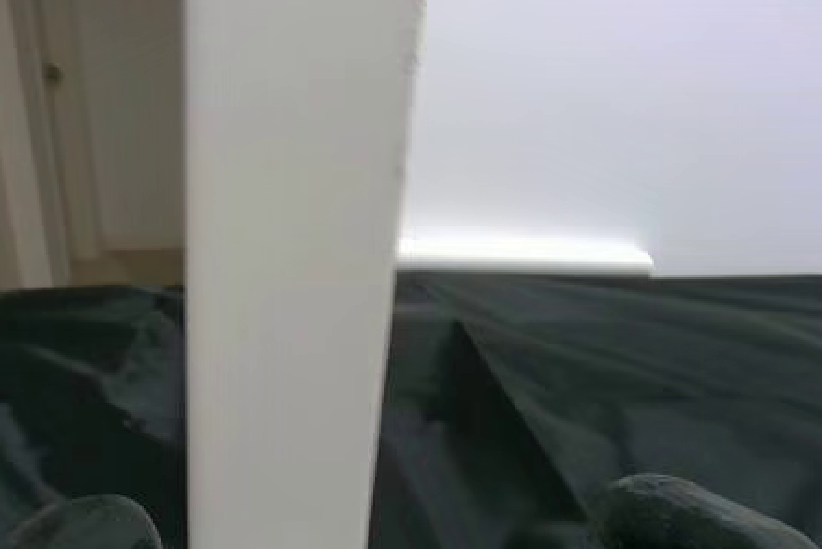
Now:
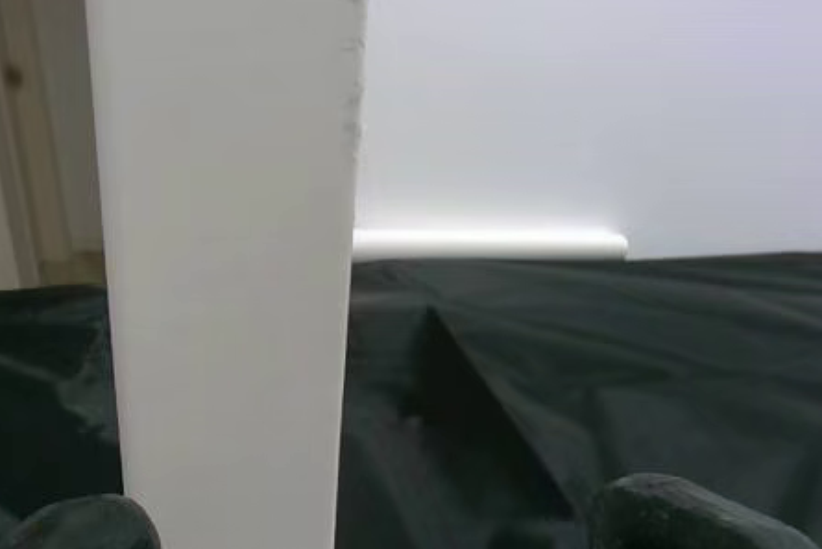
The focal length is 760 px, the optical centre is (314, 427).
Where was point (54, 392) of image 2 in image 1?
[99, 387]
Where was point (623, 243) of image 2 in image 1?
[648, 261]
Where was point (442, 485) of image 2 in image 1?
[463, 487]
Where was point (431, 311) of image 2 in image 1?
[457, 324]
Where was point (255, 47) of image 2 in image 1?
[326, 103]
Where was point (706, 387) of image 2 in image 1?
[720, 405]
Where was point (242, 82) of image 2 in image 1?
[314, 131]
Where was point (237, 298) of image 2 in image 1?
[298, 311]
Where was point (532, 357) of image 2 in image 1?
[554, 371]
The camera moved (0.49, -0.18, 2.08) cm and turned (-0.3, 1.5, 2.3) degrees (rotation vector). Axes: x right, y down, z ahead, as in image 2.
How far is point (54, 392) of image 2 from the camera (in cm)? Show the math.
In image 1: (99, 387)
Lens distortion: small
Without the rotation = (99, 387) rotated by (0.3, -1.5, -2.3) degrees = (76, 392)
Disparity in x = 76 - 54 = 22 px
Pixels from centre = 76 - 314 = -238 px
Depth = (focal length * move right - pixels from centre * move ahead) / disparity = (760 * 0.49 - (-238) * 2.08) / 22 = (372.4 - (-495.04)) / 22 = 867.44 / 22 = 39.4 cm
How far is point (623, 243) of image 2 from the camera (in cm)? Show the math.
In image 1: (648, 261)
Lens distortion: small
Without the rotation = (648, 261) rotated by (0.3, -1.5, -2.3) degrees = (618, 246)
Disparity in x = 618 - 623 = -5 px, too small to triangulate
Depth: about 70.6 cm
